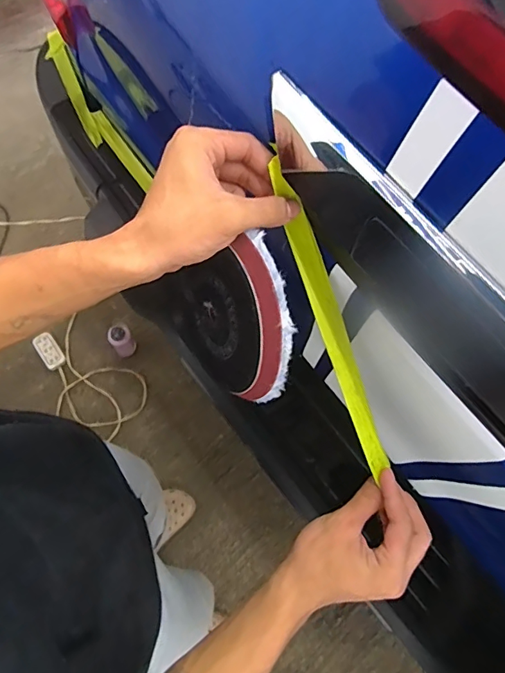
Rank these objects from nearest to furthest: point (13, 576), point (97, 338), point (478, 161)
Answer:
point (478, 161), point (13, 576), point (97, 338)

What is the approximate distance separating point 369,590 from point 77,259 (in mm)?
332

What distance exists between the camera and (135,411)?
1.405 metres

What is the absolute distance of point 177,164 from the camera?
0.998ft

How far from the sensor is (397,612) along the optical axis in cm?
79.5

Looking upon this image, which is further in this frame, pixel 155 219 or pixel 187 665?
pixel 187 665

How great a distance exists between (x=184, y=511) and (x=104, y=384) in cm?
45.5

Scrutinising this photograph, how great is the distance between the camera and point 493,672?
0.685 metres

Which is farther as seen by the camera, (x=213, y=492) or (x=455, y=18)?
(x=213, y=492)

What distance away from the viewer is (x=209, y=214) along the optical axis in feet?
0.983

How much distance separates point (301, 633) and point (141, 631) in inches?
35.59

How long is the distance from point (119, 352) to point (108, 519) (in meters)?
1.019

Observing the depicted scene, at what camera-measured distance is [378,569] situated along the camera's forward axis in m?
0.363

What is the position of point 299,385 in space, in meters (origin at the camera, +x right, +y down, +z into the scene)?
(0.087, 0.090, 0.853)

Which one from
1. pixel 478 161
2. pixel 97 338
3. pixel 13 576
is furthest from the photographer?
pixel 97 338

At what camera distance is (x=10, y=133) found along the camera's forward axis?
5.654 ft

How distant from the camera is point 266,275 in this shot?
0.310 m

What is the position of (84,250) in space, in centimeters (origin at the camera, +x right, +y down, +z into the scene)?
(-11.4, -5.8, 31.6)

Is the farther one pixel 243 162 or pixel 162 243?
pixel 243 162

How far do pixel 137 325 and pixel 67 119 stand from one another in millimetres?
769

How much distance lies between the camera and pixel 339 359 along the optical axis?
0.383 m

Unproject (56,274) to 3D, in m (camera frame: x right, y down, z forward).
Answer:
(-0.133, -0.042, 0.316)

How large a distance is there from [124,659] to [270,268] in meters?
0.410
